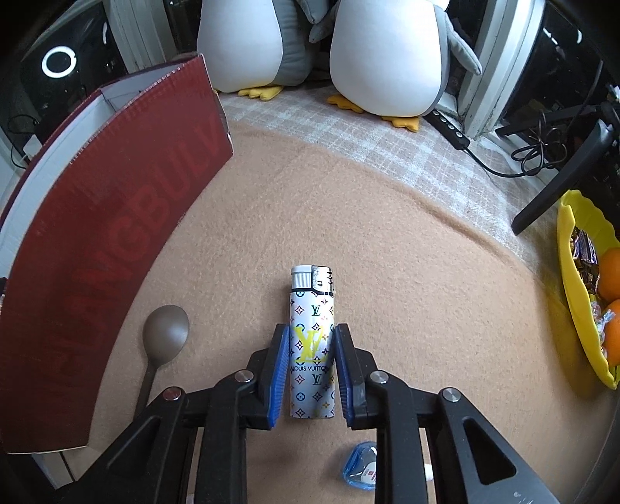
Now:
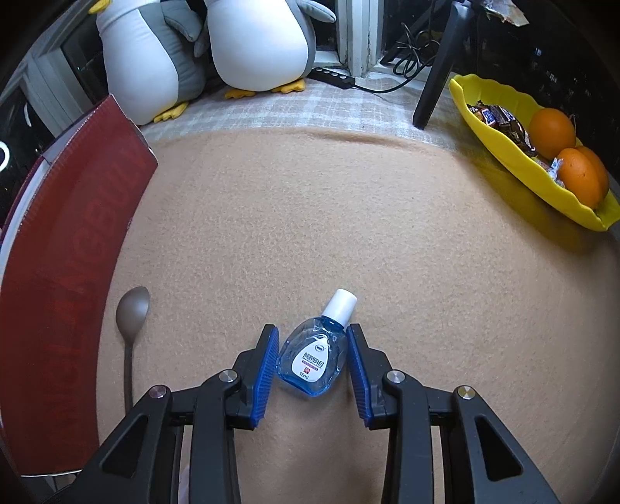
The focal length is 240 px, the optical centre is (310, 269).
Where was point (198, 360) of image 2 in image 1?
hidden
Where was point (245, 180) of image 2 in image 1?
[335, 232]
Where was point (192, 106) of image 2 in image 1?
[286, 93]
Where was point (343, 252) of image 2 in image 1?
[411, 363]
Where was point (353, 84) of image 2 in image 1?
[466, 147]
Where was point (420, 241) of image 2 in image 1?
[476, 370]
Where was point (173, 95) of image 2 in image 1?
[269, 74]
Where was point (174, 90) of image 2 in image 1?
[273, 69]
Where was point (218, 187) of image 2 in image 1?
[301, 227]
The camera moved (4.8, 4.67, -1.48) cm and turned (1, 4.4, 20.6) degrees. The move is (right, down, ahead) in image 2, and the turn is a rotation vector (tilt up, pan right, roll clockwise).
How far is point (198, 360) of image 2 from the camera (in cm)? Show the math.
Same point in image 1: hidden, so can't triangulate
Depth ≈ 12.9 cm
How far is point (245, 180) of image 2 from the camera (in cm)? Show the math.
Same point in image 1: (335, 232)
Lens distortion: too large to triangulate
Depth ≈ 17.7 cm
